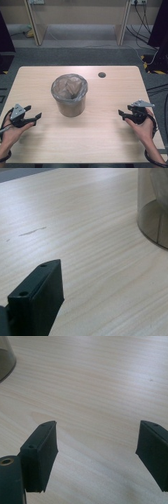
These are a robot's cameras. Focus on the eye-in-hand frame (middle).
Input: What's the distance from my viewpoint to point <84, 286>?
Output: ~185 millimeters
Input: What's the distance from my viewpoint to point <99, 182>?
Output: ~362 millimeters
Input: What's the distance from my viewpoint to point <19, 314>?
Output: ~71 millimeters
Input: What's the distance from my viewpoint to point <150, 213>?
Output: ~202 millimeters
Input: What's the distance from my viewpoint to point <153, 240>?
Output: ~215 millimeters
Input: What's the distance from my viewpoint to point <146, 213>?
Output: ~210 millimeters
